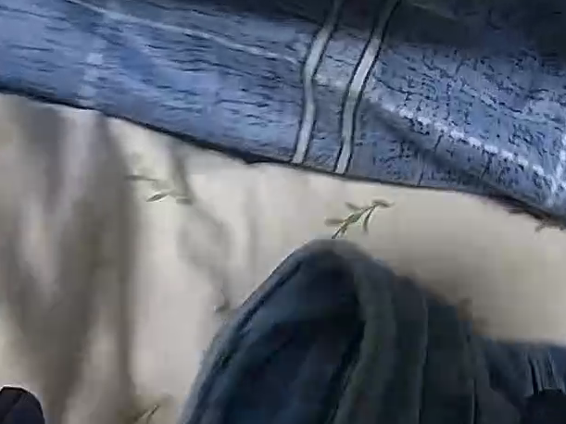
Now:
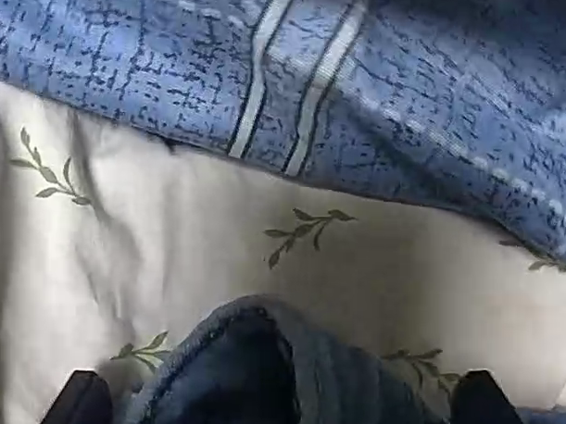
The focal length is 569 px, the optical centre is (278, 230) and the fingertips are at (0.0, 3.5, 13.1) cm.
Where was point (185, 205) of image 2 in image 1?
[263, 203]
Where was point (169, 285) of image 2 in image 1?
[254, 261]
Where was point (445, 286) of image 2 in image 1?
[471, 254]
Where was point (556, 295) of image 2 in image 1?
[562, 253]
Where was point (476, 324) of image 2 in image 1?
[499, 280]
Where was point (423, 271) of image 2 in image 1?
[452, 244]
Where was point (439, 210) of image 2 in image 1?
[458, 192]
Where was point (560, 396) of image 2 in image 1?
out of view
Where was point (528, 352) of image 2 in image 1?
[547, 304]
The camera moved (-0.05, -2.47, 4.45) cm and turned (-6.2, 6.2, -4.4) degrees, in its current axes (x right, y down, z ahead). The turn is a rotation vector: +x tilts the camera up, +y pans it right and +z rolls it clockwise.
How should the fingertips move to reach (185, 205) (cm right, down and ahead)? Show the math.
Same point in image 1: (263, 203)
Lens distortion: small
Corrected for the turn = (263, 203) rotated by (6.2, -6.2, 4.4) degrees = (205, 137)
Shift in y = 137 - 205 = -68 px
Pixels from centre = 137 - 230 = -93 px
Depth = (focal length * move down - pixels from centre * move ahead) / shift = (569 * (-2.47) - (-93) * 4.45) / (-68) = (-1405.43 - (-413.85)) / (-68) = -991.58 / (-68) = 14.6 cm
Right of the camera = (x - centre x) * depth / focal length = (185 - 278) * 14.6 / 569 = -2.4 cm
Down from the camera = (y - centre y) * depth / focal length = (205 - 230) * 14.6 / 569 = -0.6 cm
From the fingertips = (right, down, depth) - fingertips = (-2.4, -0.6, 14.6) - (0.0, 3.5, 13.1) = (-2.4, -4.1, 1.5) cm
Between the fingers? no
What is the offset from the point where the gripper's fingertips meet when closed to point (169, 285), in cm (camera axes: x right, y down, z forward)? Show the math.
Same point in image 1: (254, 261)
Lens distortion: small
Corrected for the turn = (254, 261) rotated by (6.2, -6.2, 4.4) degrees = (192, 195)
Shift in y = 195 - 285 = -90 px
Pixels from centre = 195 - 230 = -35 px
Depth = (focal length * move down - pixels from centre * move ahead) / shift = (569 * (-2.47) - (-35) * 4.45) / (-90) = (-1405.43 - (-155.75)) / (-90) = -1249.68 / (-90) = 13.9 cm
Right of the camera = (x - centre x) * depth / focal length = (169 - 278) * 13.9 / 569 = -2.7 cm
Down from the camera = (y - centre y) * depth / focal length = (285 - 230) * 13.9 / 569 = 1.3 cm
From the fingertips = (right, down, depth) - fingertips = (-2.7, 1.3, 13.9) - (0.0, 3.5, 13.1) = (-2.7, -2.2, 0.8) cm
Between the fingers? maybe
